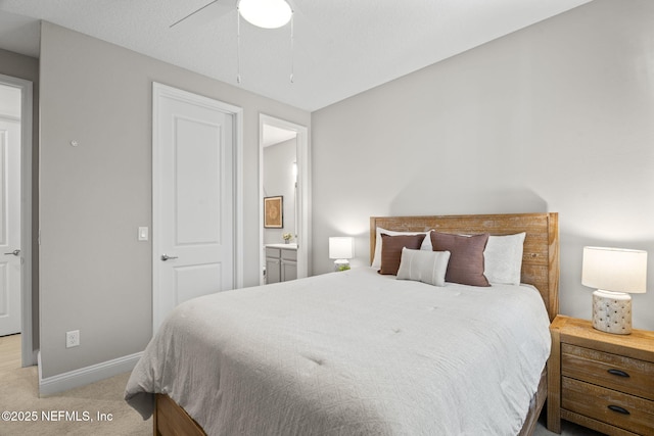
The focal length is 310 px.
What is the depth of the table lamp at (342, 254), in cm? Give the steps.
Edges: (341, 236), (341, 271)
Actual size ≈ 38.3 cm
Apparent size = 271 - 236 = 35 px
Distance = focal length · actual size / apparent size = 310 · 38.3 / 35 = 339.2 cm
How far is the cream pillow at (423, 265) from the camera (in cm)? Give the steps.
Edges: (400, 261), (446, 269)
Actual size ≈ 33.3 cm
Apparent size = √((446 - 400)² + (269 - 261)²) = 47 px
Distance = focal length · actual size / apparent size = 310 · 33.3 / 47 = 219.6 cm
